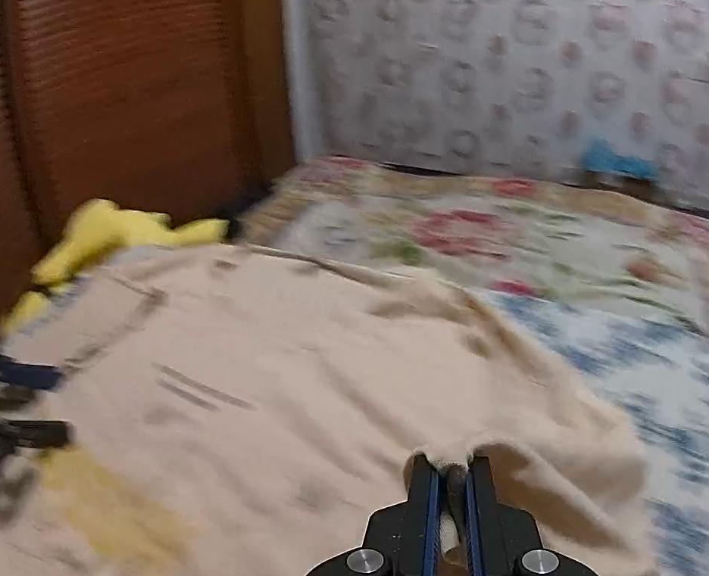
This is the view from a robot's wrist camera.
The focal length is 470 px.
Of point (361,346) and point (274,232), the camera is closer to point (361,346).
The camera is separated from point (198,119) by 1.231 m.
Along the camera's viewing axis, point (395,304) is 0.379 m out.
Point (415,236) sits 1.121 m from the camera.
The distance from the camera to point (156,417) is 0.306 m.
